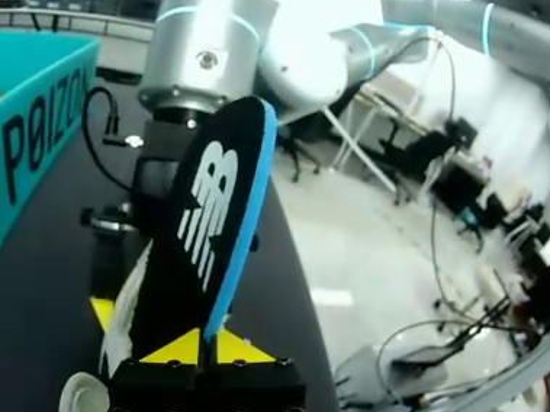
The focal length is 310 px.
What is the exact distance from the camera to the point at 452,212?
3769mm

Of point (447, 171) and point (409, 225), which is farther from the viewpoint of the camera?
point (447, 171)

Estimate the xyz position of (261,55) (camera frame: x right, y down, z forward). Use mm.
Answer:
(-7, -146, 275)

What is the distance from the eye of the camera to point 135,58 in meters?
2.462

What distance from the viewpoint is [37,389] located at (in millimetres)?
158

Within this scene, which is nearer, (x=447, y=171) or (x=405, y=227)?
(x=405, y=227)

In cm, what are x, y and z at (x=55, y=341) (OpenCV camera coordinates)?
(-18.7, 12.2, 19.9)

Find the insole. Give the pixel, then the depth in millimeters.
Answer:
(212, 213), 133 millimeters

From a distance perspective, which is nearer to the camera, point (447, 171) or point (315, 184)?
point (315, 184)

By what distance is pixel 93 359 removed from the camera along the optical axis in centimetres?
20.7

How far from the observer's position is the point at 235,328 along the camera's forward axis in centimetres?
30.7

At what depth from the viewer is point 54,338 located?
0.656ft

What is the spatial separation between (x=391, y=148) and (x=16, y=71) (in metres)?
3.260

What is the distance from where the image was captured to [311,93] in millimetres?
295

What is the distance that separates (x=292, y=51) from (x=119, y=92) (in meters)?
0.555

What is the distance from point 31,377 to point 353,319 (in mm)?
1559

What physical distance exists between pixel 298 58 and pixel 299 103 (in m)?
0.047

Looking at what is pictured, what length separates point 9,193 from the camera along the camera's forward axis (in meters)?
0.238
